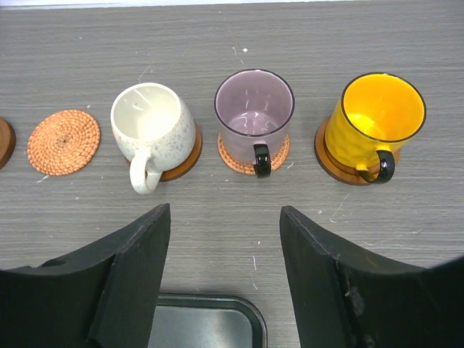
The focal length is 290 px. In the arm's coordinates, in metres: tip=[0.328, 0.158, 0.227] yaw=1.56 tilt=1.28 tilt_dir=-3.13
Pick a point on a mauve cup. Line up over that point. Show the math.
Mauve cup: pixel (255, 99)
Going straight down, the gripper lands at: (238, 260)
Offset right in the picture ≈ 0.028 m
Offset up in the picture ≈ 0.194 m
Picture right, in the arm's axes = (cos(yaw), sin(yaw)) = (cos(1.56), sin(1.56)) = (0.011, 1.000)
Picture up, in the arm's axes = (-sin(yaw), cos(yaw)) = (-1.000, 0.011)
Move = offset right × picture right + offset up × picture up = 0.028 × (0.011, 1.000) + 0.194 × (-1.000, 0.011) = (-0.194, 0.030) m
Target = tip + move = (0.328, 0.158) + (-0.194, 0.030) = (0.134, 0.188) m
Length of the move = √((-0.194)² + 0.030²) = 0.196 m
Already lined up (within 0.02 m)? 0.196 ≥ 0.02, so no
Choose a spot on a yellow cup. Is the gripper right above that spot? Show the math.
Yellow cup: pixel (379, 112)
Going straight down, the gripper lands at: (238, 260)
Offset right in the picture ≈ 0.180 m
Offset up in the picture ≈ 0.168 m
Picture right, in the arm's axes = (cos(yaw), sin(yaw)) = (cos(1.56), sin(1.56)) = (0.011, 1.000)
Picture up, in the arm's axes = (-sin(yaw), cos(yaw)) = (-1.000, 0.011)
Move = offset right × picture right + offset up × picture up = 0.180 × (0.011, 1.000) + 0.168 × (-1.000, 0.011) = (-0.166, 0.182) m
Target = tip + move = (0.328, 0.158) + (-0.166, 0.182) = (0.162, 0.340) m
Length of the move = √((-0.166)² + 0.182²) = 0.246 m
Lined up (within 0.02 m)? 0.246 ≥ 0.02, so no
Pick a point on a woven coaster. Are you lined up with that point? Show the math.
Woven coaster: pixel (63, 143)
Going straight down, the gripper lands at: (238, 260)
Offset right in the picture ≈ -0.249 m
Offset up in the picture ≈ 0.163 m
Picture right, in the arm's axes = (cos(yaw), sin(yaw)) = (cos(1.56), sin(1.56)) = (0.011, 1.000)
Picture up, in the arm's axes = (-sin(yaw), cos(yaw)) = (-1.000, 0.011)
Move = offset right × picture right + offset up × picture up = -0.249 × (0.011, 1.000) + 0.163 × (-1.000, 0.011) = (-0.166, -0.247) m
Target = tip + move = (0.328, 0.158) + (-0.166, -0.247) = (0.162, -0.089) m
Length of the move = √((-0.166)² + (-0.247)²) = 0.298 m
Lined up (within 0.02 m)? 0.298 ≥ 0.02, so no
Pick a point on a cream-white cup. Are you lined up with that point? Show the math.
Cream-white cup: pixel (152, 121)
Going straight down, the gripper lands at: (238, 260)
Offset right in the picture ≈ -0.101 m
Offset up in the picture ≈ 0.160 m
Picture right, in the arm's axes = (cos(yaw), sin(yaw)) = (cos(1.56), sin(1.56)) = (0.011, 1.000)
Picture up, in the arm's axes = (-sin(yaw), cos(yaw)) = (-1.000, 0.011)
Move = offset right × picture right + offset up × picture up = -0.101 × (0.011, 1.000) + 0.160 × (-1.000, 0.011) = (-0.161, -0.099) m
Target = tip + move = (0.328, 0.158) + (-0.161, -0.099) = (0.167, 0.059) m
Length of the move = √((-0.161)² + (-0.099)²) = 0.189 m
Lined up (within 0.02 m)? 0.189 ≥ 0.02, so no
